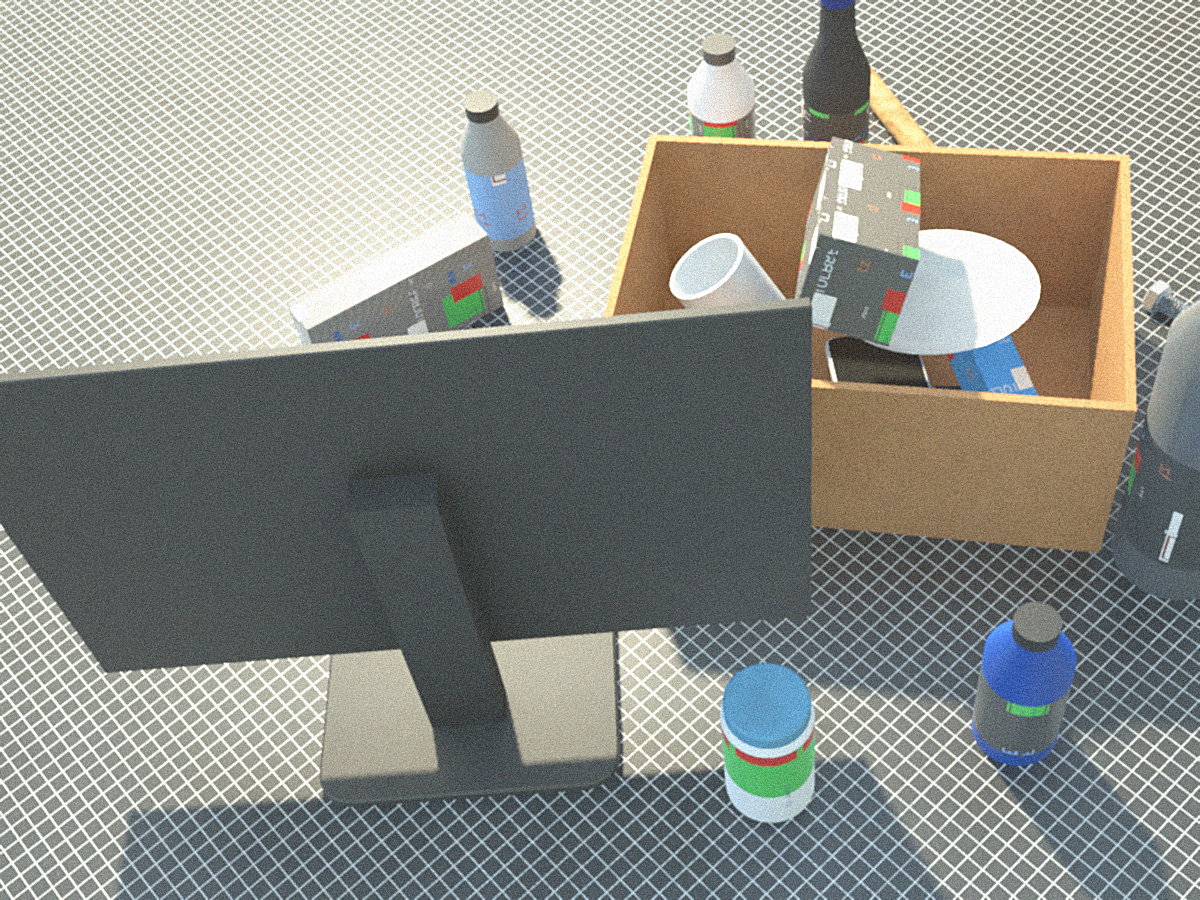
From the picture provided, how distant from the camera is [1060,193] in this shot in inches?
48.08

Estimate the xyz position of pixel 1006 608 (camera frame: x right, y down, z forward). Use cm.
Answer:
(30.5, 11.9, 114.3)

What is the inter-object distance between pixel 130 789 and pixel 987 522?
673 mm

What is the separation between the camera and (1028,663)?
38.59 inches

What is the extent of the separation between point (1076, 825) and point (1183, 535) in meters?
0.216

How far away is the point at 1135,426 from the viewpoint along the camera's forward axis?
48.64 inches

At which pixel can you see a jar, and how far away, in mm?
(768, 742), 965 mm

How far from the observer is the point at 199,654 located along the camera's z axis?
3.549 feet

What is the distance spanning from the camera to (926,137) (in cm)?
144.2

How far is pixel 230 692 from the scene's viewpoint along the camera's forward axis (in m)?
1.170

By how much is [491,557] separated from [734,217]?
453mm

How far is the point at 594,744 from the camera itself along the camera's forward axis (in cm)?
109.9

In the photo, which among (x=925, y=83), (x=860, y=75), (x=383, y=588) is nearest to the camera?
(x=383, y=588)

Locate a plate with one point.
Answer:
(963,294)

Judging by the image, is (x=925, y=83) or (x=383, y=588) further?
(x=925, y=83)

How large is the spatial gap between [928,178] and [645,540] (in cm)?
44.2

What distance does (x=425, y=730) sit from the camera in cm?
112.0

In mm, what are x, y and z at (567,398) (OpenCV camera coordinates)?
(-19, -30, 875)

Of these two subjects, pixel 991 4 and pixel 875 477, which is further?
pixel 991 4
